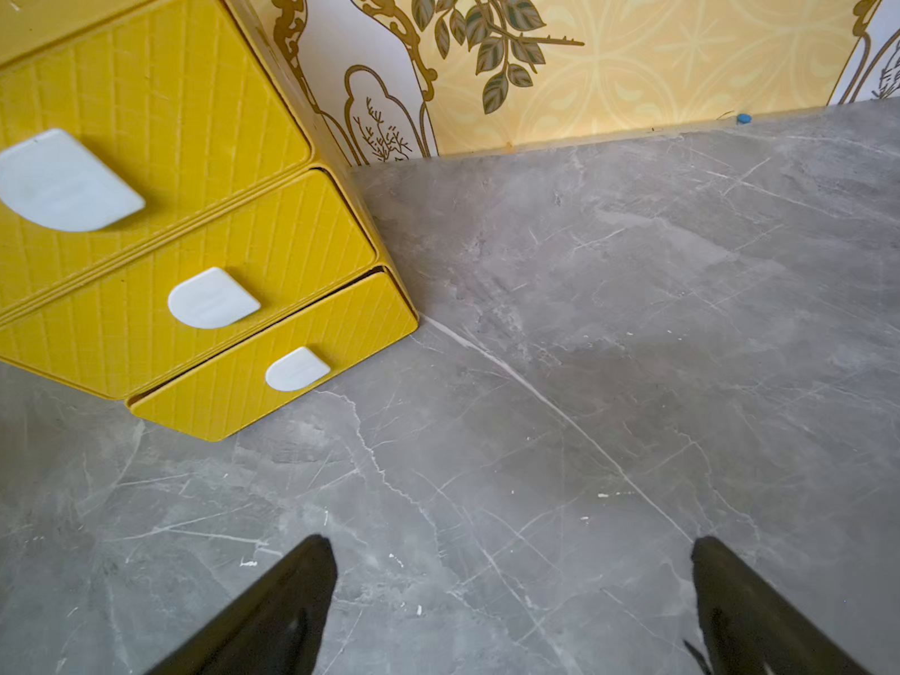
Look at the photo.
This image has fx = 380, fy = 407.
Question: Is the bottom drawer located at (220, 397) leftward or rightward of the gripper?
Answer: Left.

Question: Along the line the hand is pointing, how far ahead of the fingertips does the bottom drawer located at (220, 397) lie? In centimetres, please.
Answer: 16.1 cm.

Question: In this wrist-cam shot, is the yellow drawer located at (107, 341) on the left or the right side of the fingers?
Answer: Left.

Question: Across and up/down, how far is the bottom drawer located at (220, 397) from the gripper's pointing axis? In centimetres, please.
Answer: Left: 20.4 cm, then down: 6.9 cm.

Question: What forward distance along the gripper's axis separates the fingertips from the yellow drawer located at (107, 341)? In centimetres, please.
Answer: 12.2 cm.

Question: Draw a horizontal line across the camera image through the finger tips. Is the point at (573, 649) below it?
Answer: Yes.

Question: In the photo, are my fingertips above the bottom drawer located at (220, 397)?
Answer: No.

